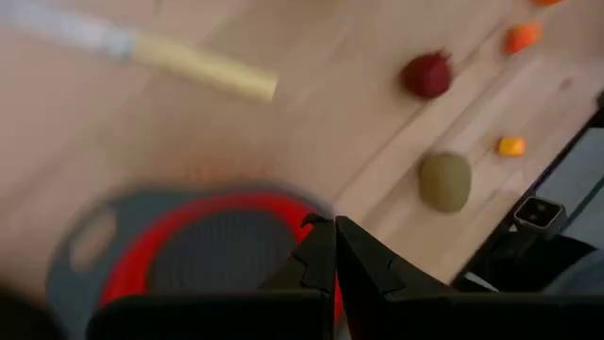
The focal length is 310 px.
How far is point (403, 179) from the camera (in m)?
0.35
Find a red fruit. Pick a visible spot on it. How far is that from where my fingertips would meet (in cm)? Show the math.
Where the fingertips would meet: pixel (332, 226), depth ≈ 11.0 cm
Red fruit: pixel (427, 76), depth ≈ 28.9 cm
Ahead = object depth − fingertip depth = 28.9 − 11.0 = 17.9 cm
Right of the fingertips ≈ 10.7 cm
Down from the fingertips ≈ -11.1 cm
Straight-line distance = √(ahead² + right² + down²) = √(17.9² + 10.7² + (-11.1)²) = 23.6 cm
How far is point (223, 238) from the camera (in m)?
0.27
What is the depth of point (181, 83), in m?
0.24
